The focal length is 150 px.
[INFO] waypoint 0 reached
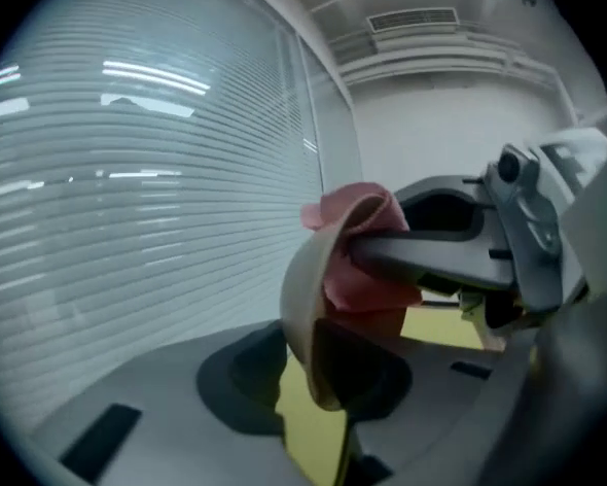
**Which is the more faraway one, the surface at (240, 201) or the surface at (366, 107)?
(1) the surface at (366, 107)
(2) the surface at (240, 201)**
1

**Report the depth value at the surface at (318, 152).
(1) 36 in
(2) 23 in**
2

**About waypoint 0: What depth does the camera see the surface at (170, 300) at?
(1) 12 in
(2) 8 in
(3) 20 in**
2

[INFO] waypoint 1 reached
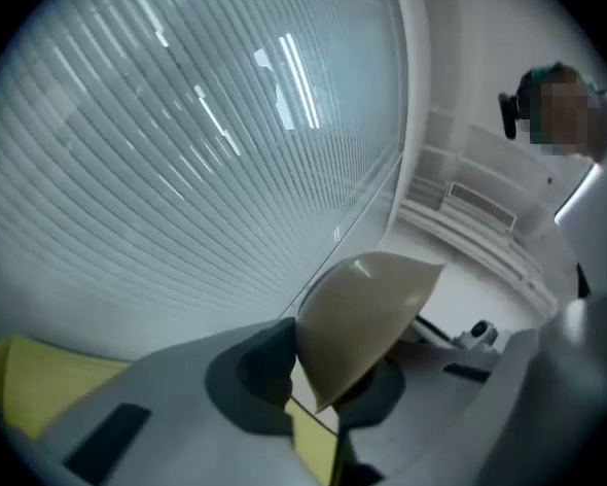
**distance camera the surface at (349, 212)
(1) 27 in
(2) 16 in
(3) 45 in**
1

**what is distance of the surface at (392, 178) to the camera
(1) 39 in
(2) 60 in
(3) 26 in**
1

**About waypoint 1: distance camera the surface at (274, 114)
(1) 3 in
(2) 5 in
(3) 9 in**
3

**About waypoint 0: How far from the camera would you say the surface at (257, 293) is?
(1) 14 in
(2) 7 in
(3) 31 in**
1

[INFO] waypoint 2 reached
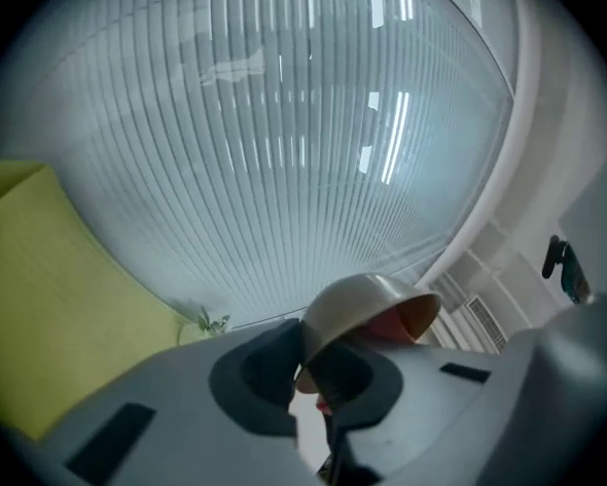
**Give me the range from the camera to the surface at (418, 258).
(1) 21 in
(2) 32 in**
2

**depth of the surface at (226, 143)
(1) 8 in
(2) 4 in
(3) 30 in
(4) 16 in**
1

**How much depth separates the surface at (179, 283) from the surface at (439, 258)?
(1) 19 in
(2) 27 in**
2

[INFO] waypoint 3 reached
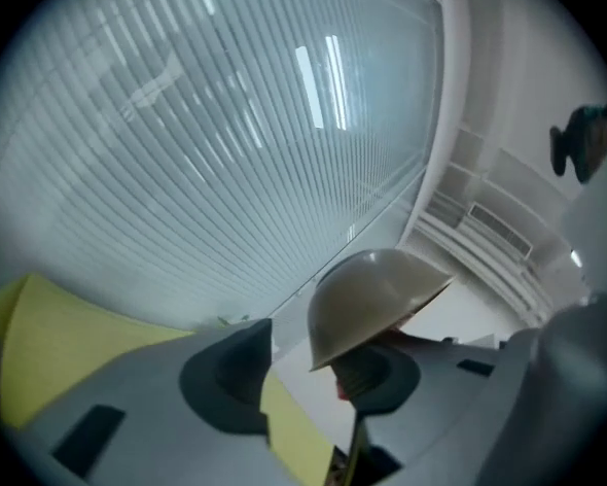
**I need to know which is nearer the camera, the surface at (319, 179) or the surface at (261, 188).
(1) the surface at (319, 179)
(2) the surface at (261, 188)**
2

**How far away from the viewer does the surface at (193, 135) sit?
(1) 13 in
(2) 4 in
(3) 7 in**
3

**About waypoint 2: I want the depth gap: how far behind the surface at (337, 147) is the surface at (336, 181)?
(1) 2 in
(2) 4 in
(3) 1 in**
1

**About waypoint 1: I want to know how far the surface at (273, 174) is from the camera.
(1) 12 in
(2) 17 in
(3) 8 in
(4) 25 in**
1

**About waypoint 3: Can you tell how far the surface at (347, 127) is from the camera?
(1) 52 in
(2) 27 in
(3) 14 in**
3

